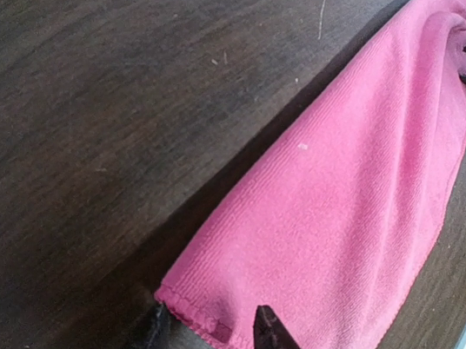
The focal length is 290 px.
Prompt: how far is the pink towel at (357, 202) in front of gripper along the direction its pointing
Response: about 0.053m

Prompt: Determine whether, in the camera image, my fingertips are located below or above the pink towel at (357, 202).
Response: below

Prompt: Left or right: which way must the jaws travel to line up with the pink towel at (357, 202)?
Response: right

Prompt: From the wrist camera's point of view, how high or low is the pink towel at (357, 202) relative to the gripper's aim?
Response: up 0.015m

